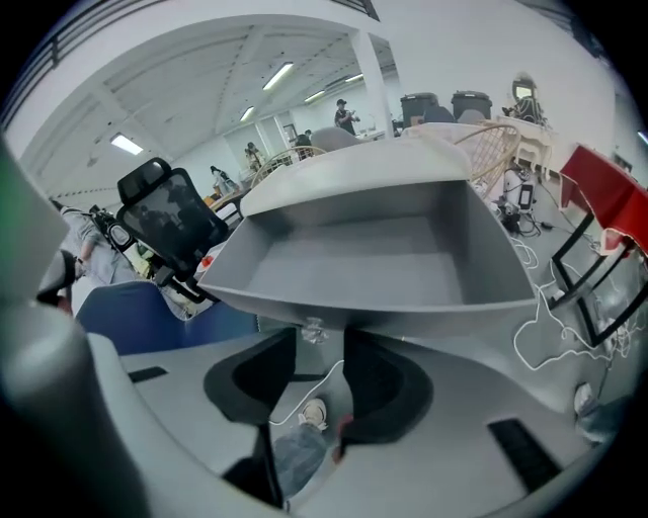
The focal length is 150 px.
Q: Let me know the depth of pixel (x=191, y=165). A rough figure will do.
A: about 395 centimetres
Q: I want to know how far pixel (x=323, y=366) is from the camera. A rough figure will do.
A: about 65 centimetres
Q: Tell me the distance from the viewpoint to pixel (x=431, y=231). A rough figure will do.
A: about 13 centimetres
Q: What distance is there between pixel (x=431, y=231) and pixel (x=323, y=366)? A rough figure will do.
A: about 78 centimetres
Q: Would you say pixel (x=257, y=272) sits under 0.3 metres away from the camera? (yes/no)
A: yes
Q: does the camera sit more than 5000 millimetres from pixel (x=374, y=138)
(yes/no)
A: no
